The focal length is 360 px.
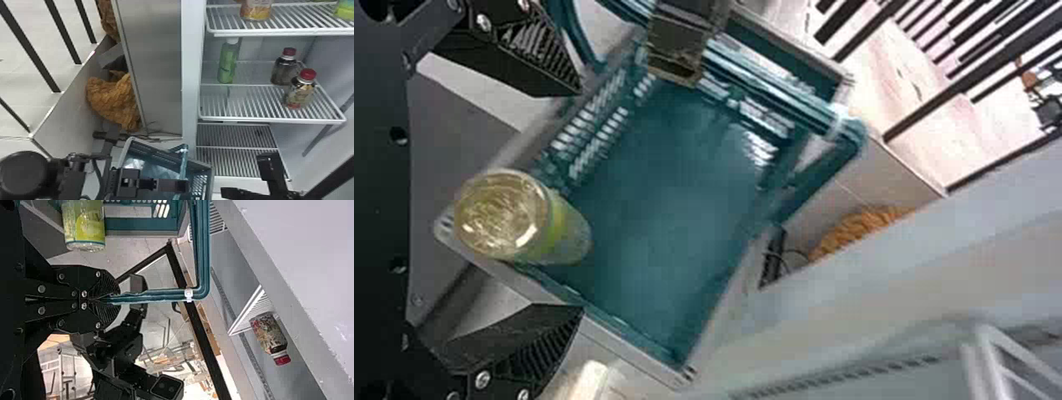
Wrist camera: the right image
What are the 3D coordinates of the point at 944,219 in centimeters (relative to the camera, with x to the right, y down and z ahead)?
(13.2, 1.2, 20.7)

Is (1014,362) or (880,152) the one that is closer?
(1014,362)

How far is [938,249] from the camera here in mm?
199

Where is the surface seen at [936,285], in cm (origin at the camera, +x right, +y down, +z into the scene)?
(12.8, 5.1, 20.8)

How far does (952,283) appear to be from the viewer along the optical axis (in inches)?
8.02

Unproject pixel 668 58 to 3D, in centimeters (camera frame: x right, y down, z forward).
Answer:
(-2.2, -6.8, 17.7)

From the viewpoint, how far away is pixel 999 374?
0.183m

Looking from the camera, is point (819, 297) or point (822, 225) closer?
point (819, 297)

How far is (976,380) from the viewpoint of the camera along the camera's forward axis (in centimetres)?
18.5

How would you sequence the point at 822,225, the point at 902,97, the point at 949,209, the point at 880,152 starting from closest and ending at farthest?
the point at 949,209
the point at 880,152
the point at 822,225
the point at 902,97

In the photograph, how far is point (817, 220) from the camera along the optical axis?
118.7 centimetres

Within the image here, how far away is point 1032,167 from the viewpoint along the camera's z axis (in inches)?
7.09

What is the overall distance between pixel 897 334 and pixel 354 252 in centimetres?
27.9

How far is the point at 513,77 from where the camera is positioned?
0.474ft

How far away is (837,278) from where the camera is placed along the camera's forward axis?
0.837ft

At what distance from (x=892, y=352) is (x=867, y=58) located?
1.389 meters

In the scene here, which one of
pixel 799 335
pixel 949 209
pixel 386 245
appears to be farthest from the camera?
pixel 799 335

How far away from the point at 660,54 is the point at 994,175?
0.620 ft

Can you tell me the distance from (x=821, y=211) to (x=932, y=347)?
3.050 ft

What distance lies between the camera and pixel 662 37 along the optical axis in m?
0.169

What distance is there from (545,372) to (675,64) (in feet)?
0.485

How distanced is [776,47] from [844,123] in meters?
0.054

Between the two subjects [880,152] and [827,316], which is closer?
[827,316]
